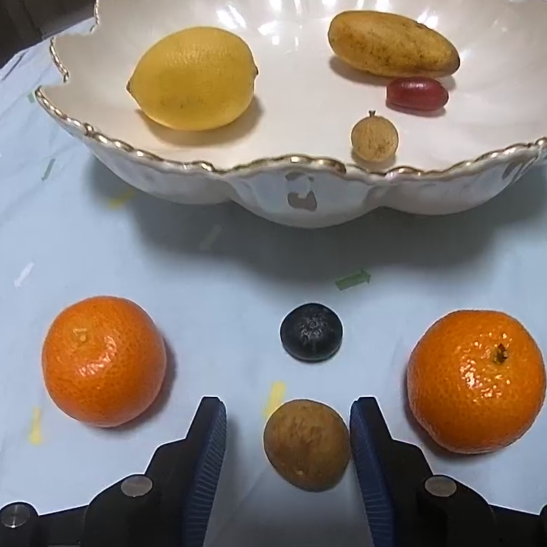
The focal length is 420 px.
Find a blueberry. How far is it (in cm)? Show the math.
Location: (312, 326)
Endpoints: (280, 332), (342, 332)
Size in pixels = 342 - 280 = 62 px
Physical size ≈ 2.2 cm
Distance from the camera = focal length × physical size / size in pixels = 420 × 2.2 / 62 = 14.9 cm
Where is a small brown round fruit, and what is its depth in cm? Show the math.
Location: (305, 439)
Endpoints: (266, 423), (347, 463)
Size in pixels = √((347 - 266)² + (463 - 423)²) = 90 px
Physical size ≈ 2.7 cm
Distance from the camera = focal length × physical size / size in pixels = 420 × 2.7 / 90 = 12.6 cm
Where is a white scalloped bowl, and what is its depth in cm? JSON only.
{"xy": [516, 108], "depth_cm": 18.4}
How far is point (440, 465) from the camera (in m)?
0.127
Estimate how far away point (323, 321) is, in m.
0.145
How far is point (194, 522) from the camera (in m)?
0.076
